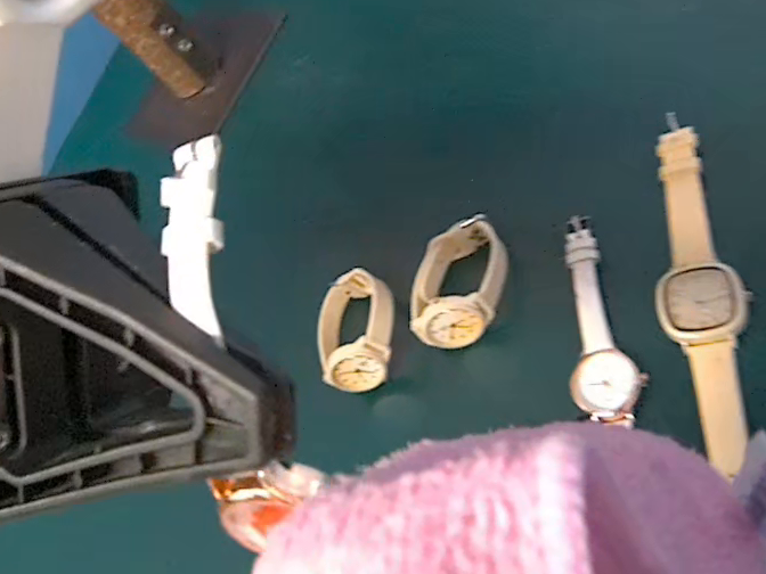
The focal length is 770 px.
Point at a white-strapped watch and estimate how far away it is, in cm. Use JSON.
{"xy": [454, 320], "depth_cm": 40.1}
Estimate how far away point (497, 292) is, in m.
0.406
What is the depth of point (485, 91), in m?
0.501
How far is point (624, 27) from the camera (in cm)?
45.9
